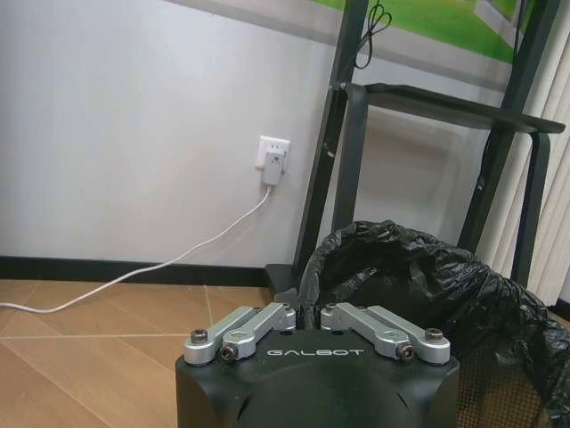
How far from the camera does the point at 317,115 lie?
0.947 meters

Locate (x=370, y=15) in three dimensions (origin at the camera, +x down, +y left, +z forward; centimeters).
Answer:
(-53.0, -22.0, 90.2)

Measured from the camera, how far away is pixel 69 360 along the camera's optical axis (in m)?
0.633

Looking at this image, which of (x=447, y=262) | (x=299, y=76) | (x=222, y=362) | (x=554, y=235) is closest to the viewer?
(x=222, y=362)

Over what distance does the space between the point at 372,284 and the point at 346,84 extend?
0.586 m

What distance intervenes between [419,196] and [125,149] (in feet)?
2.859

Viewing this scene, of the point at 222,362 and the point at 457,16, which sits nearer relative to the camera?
the point at 222,362

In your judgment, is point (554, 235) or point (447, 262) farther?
point (554, 235)

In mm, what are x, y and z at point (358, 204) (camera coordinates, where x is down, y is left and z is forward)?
(-47, -220, 1070)

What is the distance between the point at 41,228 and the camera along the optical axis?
83.6 cm

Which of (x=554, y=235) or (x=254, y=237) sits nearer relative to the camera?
(x=254, y=237)

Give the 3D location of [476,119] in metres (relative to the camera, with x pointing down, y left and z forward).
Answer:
(-0.242, -0.462, 0.842)

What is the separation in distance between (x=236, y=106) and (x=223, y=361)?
2.690 ft

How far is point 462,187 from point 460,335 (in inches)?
40.13

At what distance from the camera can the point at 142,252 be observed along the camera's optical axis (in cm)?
92.3

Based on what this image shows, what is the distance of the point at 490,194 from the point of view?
39.56 inches

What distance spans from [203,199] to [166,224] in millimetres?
117

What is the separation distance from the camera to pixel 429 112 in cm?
85.9

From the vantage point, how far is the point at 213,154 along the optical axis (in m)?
0.899

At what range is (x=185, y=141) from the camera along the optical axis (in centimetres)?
87.1

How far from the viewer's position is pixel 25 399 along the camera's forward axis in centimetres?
54.2

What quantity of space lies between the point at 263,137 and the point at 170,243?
14.74 inches

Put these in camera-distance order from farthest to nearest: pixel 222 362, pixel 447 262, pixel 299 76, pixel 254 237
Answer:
pixel 254 237, pixel 299 76, pixel 447 262, pixel 222 362
